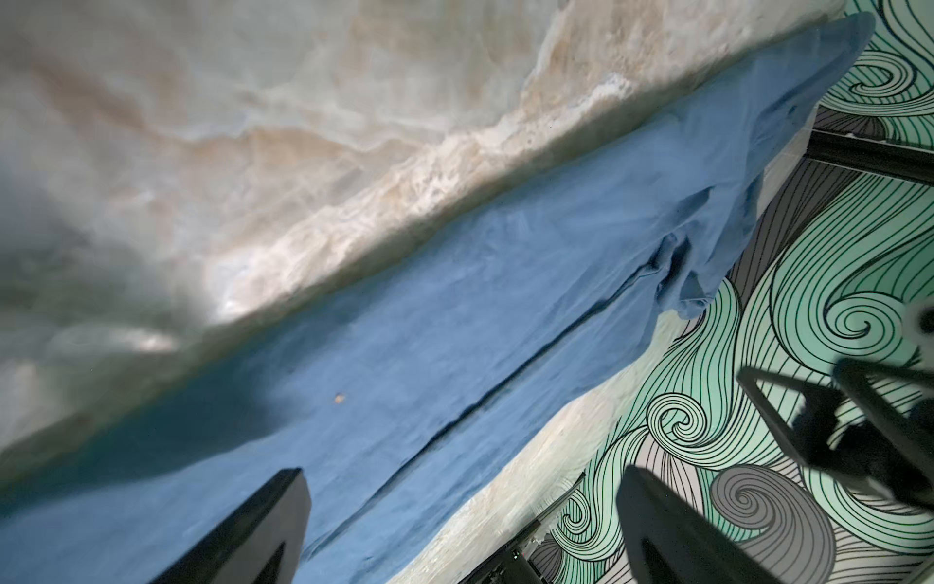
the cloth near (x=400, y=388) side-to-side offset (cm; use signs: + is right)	-2.4
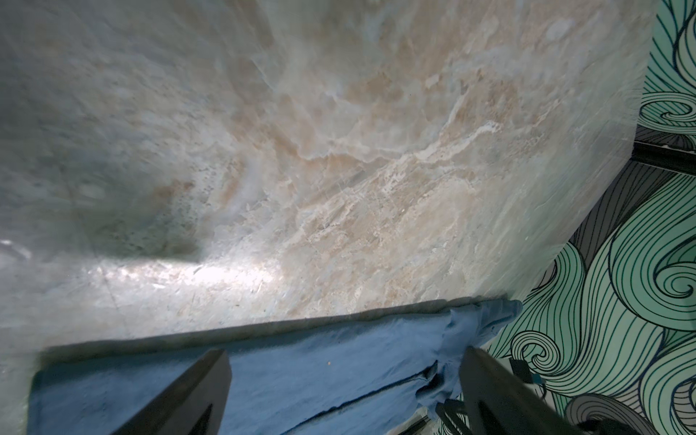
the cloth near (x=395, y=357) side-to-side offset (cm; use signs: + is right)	5.7
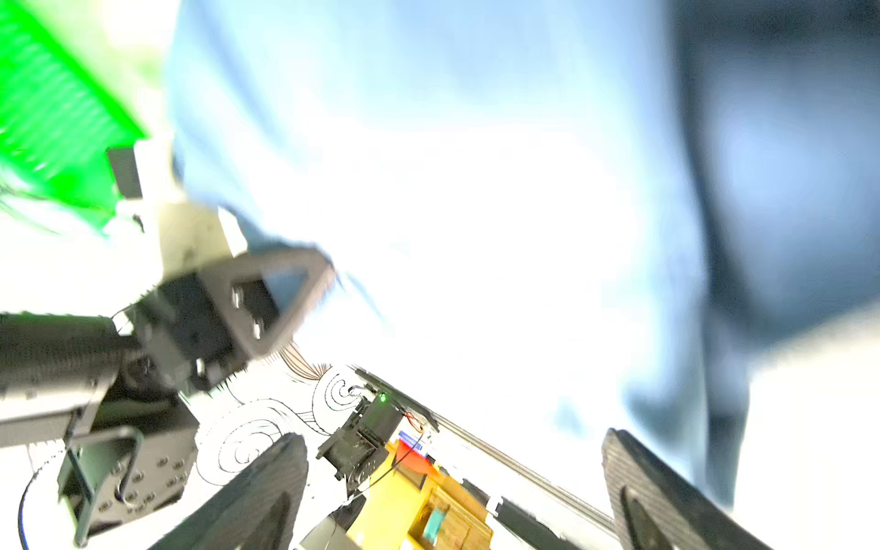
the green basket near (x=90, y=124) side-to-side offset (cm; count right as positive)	-32.8
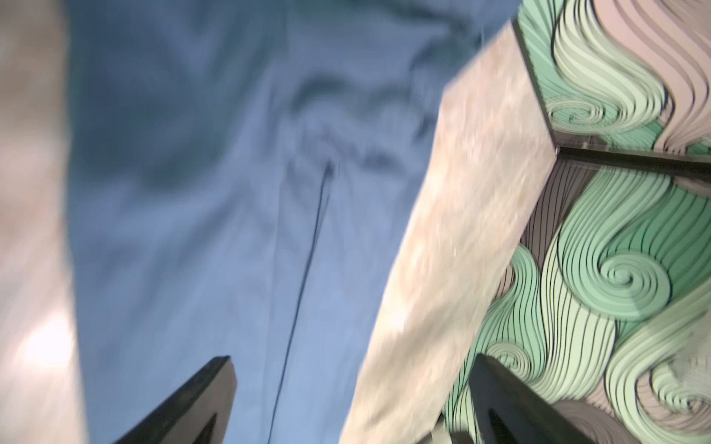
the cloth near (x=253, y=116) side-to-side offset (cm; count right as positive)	-5.4
